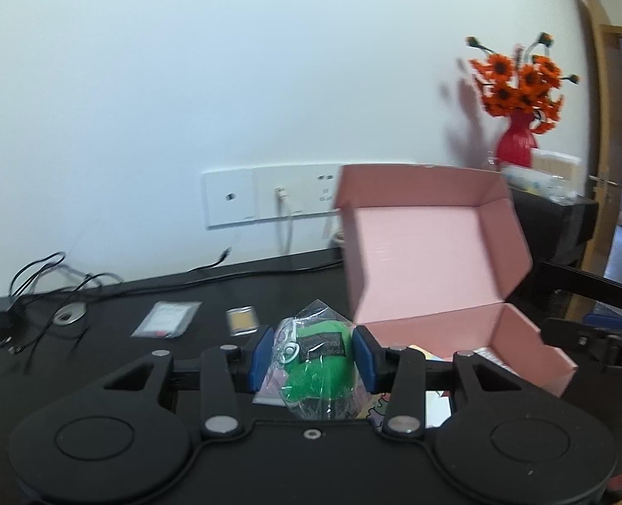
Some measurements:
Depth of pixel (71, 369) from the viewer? About 255 millimeters.
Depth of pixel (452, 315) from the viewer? About 271 millimeters.
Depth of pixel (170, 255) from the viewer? About 495 millimeters.
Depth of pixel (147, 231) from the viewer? About 467 millimeters.
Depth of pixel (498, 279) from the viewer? About 284 millimeters.
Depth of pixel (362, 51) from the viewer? About 498 millimeters.
